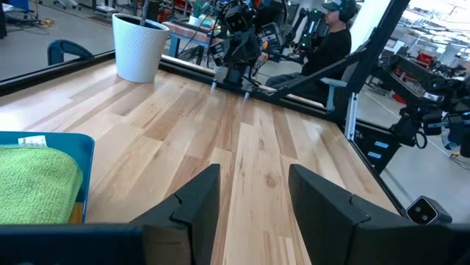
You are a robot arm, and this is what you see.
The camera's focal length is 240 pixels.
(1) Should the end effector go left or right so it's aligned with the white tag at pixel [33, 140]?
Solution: Left.
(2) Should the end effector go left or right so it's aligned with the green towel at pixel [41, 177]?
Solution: Left.
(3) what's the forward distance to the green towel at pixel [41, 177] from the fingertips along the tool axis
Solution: About 60 millimetres.
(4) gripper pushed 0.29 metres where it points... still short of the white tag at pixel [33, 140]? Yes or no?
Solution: No.
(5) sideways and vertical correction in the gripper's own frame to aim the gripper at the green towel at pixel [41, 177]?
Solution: Left by 159 millimetres, down by 36 millimetres.
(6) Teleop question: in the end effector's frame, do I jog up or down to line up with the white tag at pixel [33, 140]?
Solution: Down.
